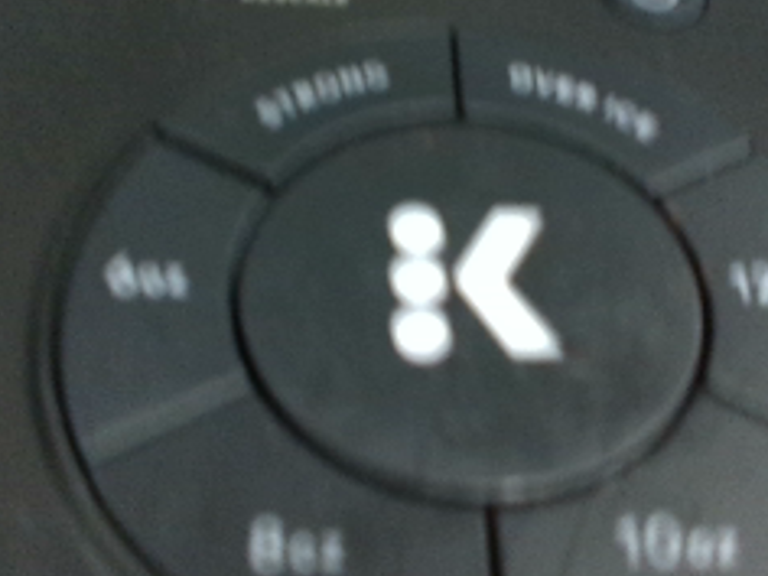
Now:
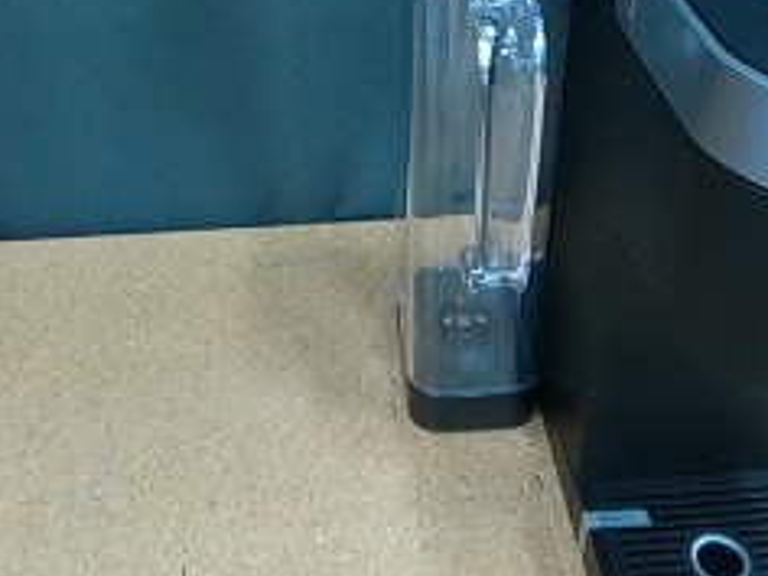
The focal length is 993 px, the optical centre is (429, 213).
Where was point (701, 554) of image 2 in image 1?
out of view
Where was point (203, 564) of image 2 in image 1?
out of view
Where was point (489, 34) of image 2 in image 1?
out of view
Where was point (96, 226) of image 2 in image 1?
out of view
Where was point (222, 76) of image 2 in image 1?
out of view
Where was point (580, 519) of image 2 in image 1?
out of view
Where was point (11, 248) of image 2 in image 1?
out of view
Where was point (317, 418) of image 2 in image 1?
out of view
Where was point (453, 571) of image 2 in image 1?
out of view
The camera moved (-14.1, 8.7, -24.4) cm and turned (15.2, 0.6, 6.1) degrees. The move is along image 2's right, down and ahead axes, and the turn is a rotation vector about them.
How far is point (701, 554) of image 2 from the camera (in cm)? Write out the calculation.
In image 1: out of view, so can't triangulate
Estimated depth ≈ 48.6 cm
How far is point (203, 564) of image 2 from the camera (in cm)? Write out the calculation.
In image 1: out of view, so can't triangulate
Estimated depth ≈ 50.8 cm
